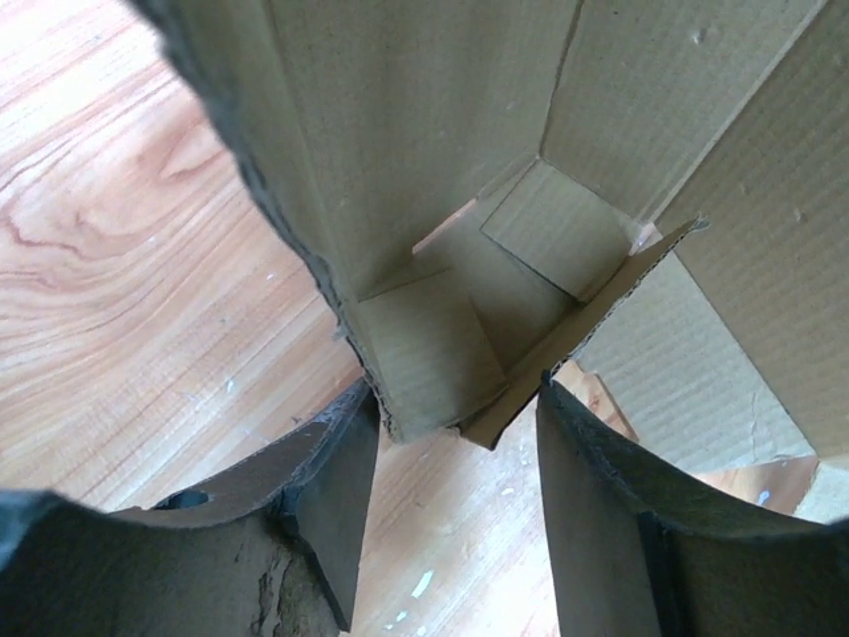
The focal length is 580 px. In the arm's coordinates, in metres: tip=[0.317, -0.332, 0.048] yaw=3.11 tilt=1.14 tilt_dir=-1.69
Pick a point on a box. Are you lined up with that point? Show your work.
Box: at (449, 345)
Going straight down, the gripper lands at: (441, 401)
Offset right in the picture ≈ 0.002 m
Offset up in the picture ≈ 0.017 m
Picture right, in the arm's axes = (cos(yaw), sin(yaw)) = (cos(3.11), sin(3.11)) = (-1.000, 0.032)
Picture up, in the arm's axes = (-sin(yaw), cos(yaw)) = (-0.032, -1.000)
Move = offset right · picture right + offset up · picture up = 0.002 · (-1.000, 0.032) + 0.017 · (-0.032, -1.000) = (-0.003, -0.017) m
Goal = tip + move = (0.317, -0.332) + (-0.003, -0.017) = (0.314, -0.349) m
Length of the move = √((-0.003)² + (-0.017)²) = 0.017 m
Lined up (within 0.02 m)? 0.017 < 0.02, so yes
